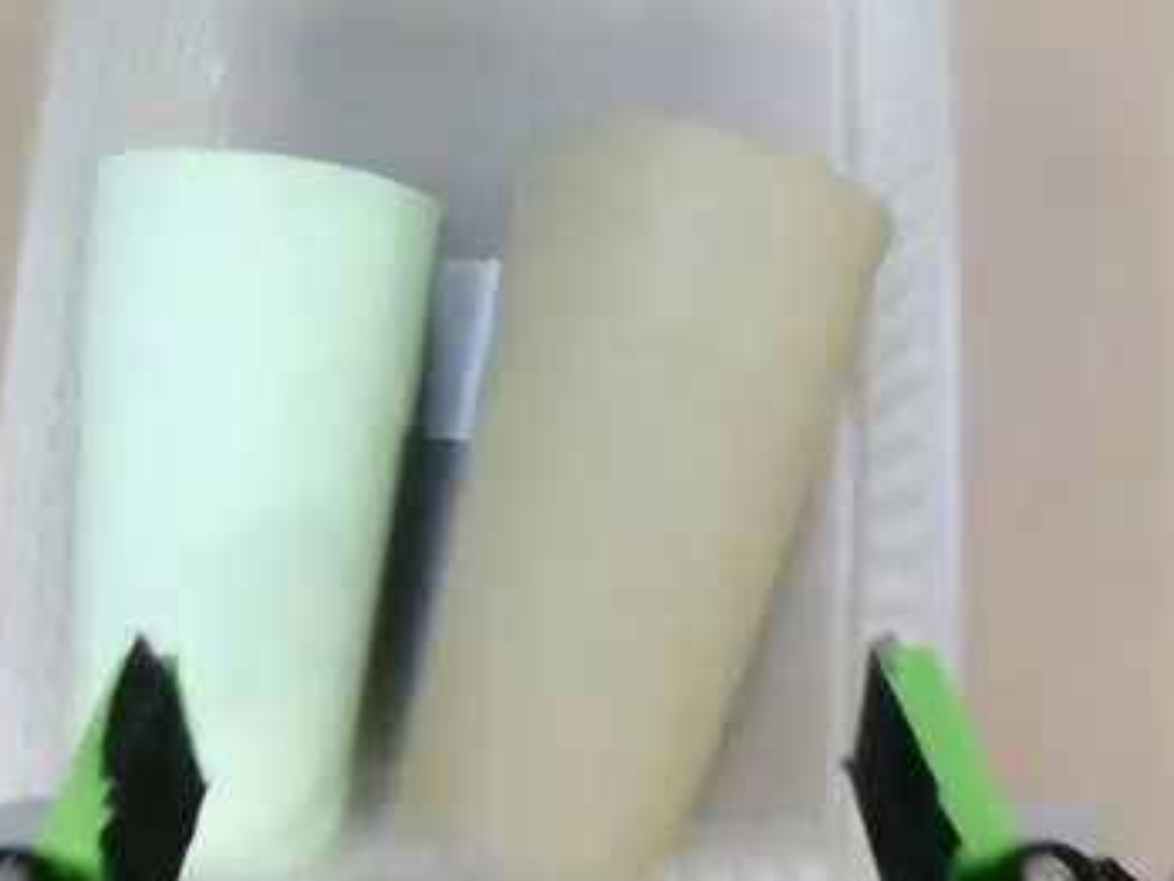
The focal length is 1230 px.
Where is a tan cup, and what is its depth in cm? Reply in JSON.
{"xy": [693, 264], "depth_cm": 23.2}
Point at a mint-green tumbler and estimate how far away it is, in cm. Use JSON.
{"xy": [258, 281], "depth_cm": 24.4}
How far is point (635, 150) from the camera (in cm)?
23.7
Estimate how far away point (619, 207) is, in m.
0.237
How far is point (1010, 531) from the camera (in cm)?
30.0
